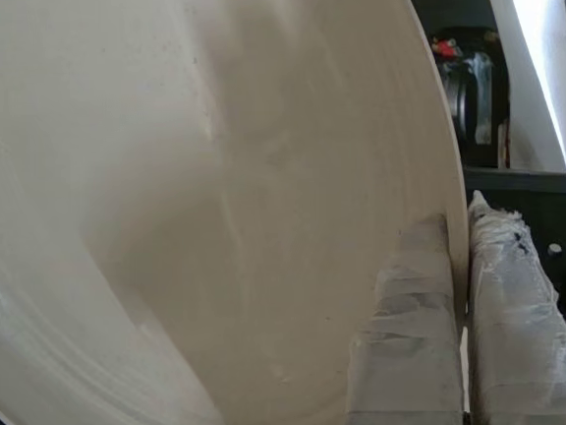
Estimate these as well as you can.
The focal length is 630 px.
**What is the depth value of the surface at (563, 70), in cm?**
77.7

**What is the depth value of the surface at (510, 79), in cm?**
80.5

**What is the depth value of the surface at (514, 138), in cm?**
81.9

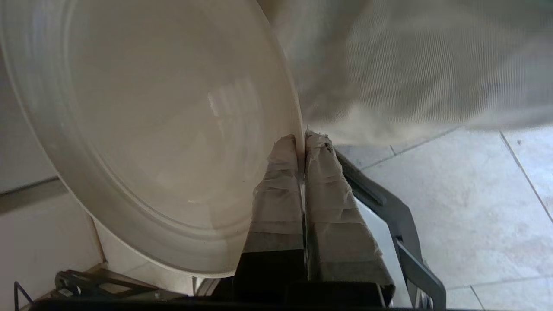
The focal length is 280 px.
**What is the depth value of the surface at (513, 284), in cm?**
67.9

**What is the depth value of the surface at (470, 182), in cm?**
65.9

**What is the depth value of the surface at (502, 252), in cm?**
66.9

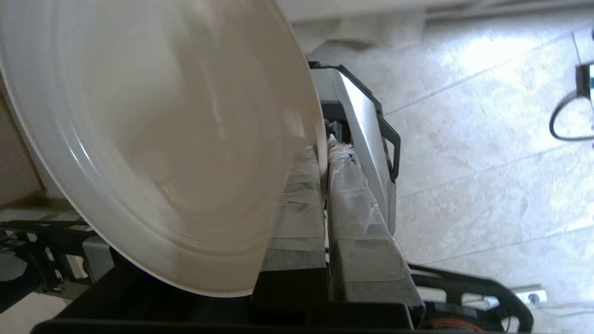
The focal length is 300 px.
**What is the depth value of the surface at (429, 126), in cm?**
110.7

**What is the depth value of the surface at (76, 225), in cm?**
49.8

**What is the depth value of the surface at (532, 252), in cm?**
120.5

